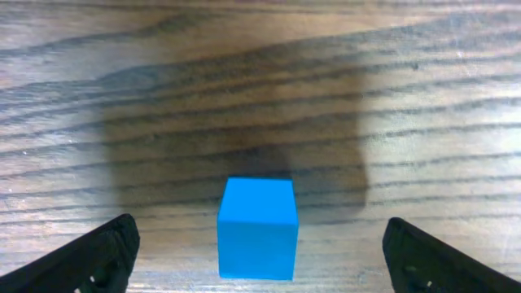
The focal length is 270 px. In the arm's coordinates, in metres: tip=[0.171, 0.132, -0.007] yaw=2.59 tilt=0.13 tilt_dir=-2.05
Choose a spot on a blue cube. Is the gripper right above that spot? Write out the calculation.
Blue cube: at (257, 218)
Where the gripper would land: (260, 231)
Offset right in the picture ≈ -0.001 m
Offset up in the picture ≈ 0.015 m
Picture right, in the arm's axes = (cos(yaw), sin(yaw)) = (cos(2.59), sin(2.59)) = (-0.852, 0.524)
Picture up, in the arm's axes = (-sin(yaw), cos(yaw)) = (-0.524, -0.852)
Move = offset right × picture right + offset up × picture up = -0.001 × (-0.852, 0.524) + 0.015 × (-0.524, -0.852) = (-0.007, -0.013) m
New position = tip + move = (0.171, 0.132) + (-0.007, -0.013) = (0.164, 0.119) m
Length of the move = √((-0.007)² + (-0.013)²) = 0.015 m
Lined up (within 0.02 m)? 0.015 < 0.02, so yes
